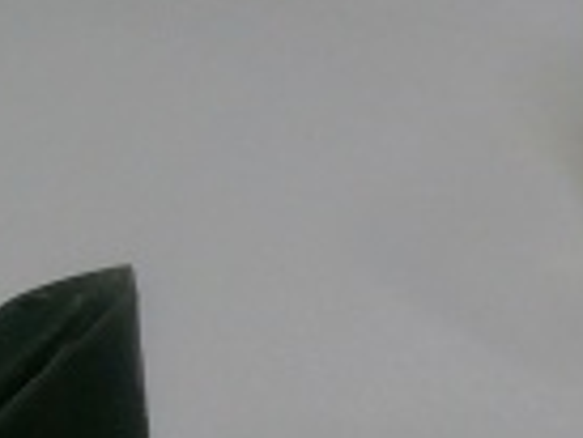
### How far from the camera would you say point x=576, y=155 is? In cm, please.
27.7

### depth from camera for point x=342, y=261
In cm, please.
25.9

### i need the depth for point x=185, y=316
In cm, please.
25.5

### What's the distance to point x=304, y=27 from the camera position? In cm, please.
37.4

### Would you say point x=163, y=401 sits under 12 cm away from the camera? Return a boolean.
False

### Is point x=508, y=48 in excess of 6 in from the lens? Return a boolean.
True

